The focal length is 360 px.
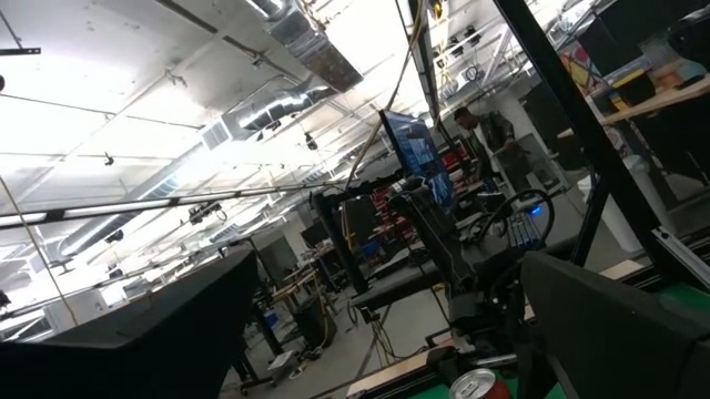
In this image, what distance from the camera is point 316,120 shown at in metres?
5.069

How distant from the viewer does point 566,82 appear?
0.664 m

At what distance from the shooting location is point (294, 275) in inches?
187.82

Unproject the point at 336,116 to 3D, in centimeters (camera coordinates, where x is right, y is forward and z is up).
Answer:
(-30.7, 514.3, 123.0)

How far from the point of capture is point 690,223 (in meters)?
2.612

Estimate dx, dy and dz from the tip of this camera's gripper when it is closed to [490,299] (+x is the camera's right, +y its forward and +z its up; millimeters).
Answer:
(157, 340, -103)

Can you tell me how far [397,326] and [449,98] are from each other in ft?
10.078

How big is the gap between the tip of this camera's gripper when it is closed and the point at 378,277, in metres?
1.308

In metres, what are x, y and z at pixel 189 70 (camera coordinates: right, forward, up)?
(-1.441, 3.043, 1.131)

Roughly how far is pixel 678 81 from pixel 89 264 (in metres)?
6.000

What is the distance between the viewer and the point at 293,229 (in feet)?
17.102

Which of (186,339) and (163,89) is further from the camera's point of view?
(163,89)

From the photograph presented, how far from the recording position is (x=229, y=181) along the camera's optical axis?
15.879 ft

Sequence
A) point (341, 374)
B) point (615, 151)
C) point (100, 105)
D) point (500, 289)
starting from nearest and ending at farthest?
point (500, 289) < point (615, 151) < point (100, 105) < point (341, 374)

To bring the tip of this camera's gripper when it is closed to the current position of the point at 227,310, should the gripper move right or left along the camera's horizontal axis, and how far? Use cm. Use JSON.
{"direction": "left", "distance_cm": 4.2}

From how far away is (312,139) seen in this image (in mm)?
5082

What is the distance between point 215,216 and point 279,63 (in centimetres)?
248.7

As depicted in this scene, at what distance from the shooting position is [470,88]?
15.875 ft

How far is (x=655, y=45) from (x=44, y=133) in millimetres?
4478

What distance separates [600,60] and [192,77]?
363.8cm

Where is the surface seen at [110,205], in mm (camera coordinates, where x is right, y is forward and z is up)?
(-2199, 3161, -24)

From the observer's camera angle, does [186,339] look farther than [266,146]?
No

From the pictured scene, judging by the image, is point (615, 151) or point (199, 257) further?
point (199, 257)

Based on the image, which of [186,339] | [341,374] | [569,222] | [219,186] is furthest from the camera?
[219,186]

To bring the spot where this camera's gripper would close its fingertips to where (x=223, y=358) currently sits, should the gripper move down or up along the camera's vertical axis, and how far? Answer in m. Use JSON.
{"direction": "down", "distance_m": 0.018}

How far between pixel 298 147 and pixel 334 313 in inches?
94.15

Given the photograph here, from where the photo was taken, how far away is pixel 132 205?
3413 mm
